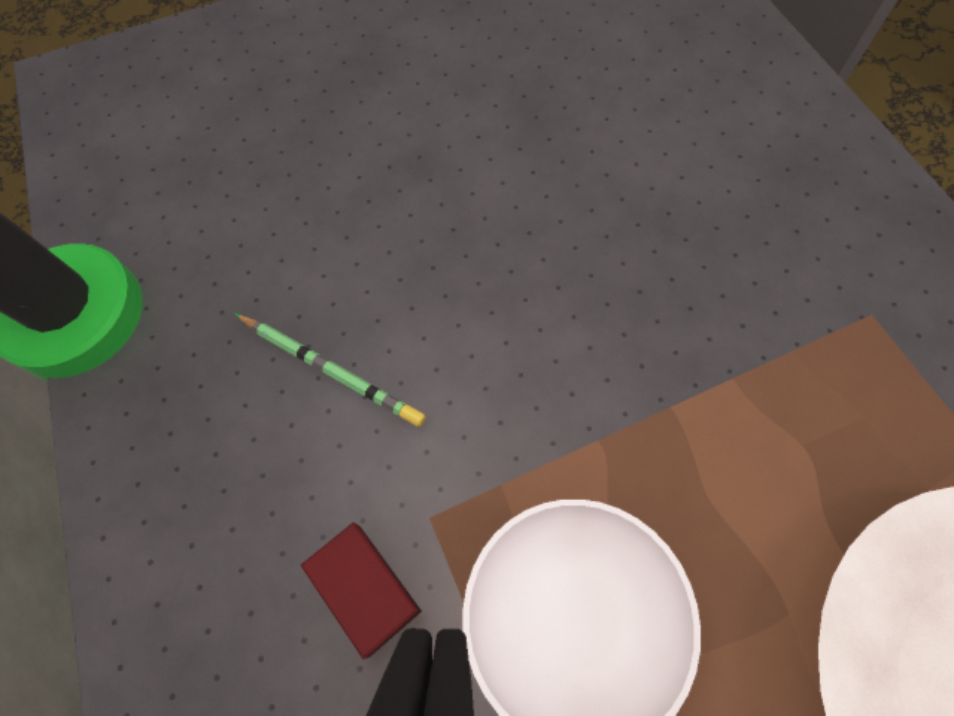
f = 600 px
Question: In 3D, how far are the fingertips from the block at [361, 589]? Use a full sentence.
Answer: The Euclidean distance from the gripper fingertips to the block at [361, 589] is 18.6 cm.

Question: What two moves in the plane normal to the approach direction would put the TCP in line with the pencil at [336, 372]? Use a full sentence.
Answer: The planar move that aligns the end effector with the pencil at [336, 372] is 7.8 cm left and 5.6 cm up.

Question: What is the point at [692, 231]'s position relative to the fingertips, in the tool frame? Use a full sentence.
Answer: Relative to the jaws and in their own frame, the point at [692, 231] is 15.3 cm right, 14.9 cm up and 27.3 cm forward.

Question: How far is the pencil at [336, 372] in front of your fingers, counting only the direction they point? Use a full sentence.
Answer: Projected onto the approach axis, the distance from the fingertips to the pencil at [336, 372] comes to 23.3 cm.

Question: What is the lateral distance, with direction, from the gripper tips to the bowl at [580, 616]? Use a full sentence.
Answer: The left/right gap between the gripper fingers and the bowl at [580, 616] measures 6.2 cm right.

